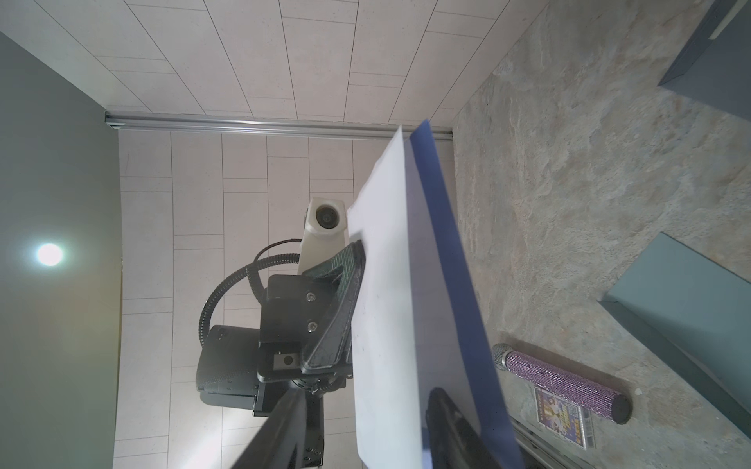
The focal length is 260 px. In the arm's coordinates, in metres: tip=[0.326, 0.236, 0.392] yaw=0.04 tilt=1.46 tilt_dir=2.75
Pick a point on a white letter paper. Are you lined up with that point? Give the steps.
White letter paper: at (385, 304)
Going straight down, the gripper lands: right of the image
Offset right in the image ≈ -0.036 m
Offset up in the image ≈ 0.023 m
Image right, in the arm's axes = (cos(yaw), sin(yaw)) = (cos(0.04), sin(0.04)) = (0.999, 0.040)
Image up, in the arm's axes = (-sin(yaw), cos(yaw)) = (-0.040, 0.999)
Move = offset right × image right + offset up × image up = -0.036 × (0.999, 0.040) + 0.023 × (-0.040, 0.999) = (-0.037, 0.022) m
Target = tip + move = (0.326, 0.236) + (-0.037, 0.022) = (0.289, 0.258) m
Length of the move = √((-0.037)² + 0.022²) = 0.043 m
Lined up (within 0.02 m)? 0.043 ≥ 0.02, so no
